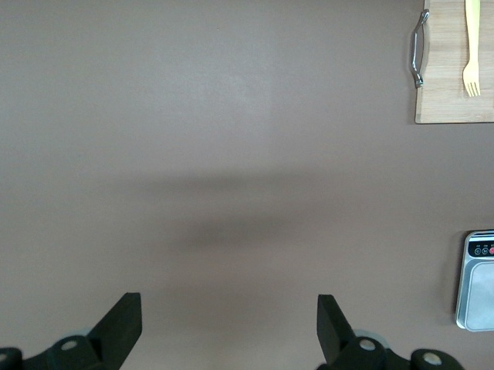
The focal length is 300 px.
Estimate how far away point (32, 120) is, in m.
0.469
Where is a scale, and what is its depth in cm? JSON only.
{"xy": [475, 292], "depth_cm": 55.5}
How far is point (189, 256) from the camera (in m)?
0.534
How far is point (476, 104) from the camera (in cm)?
50.2
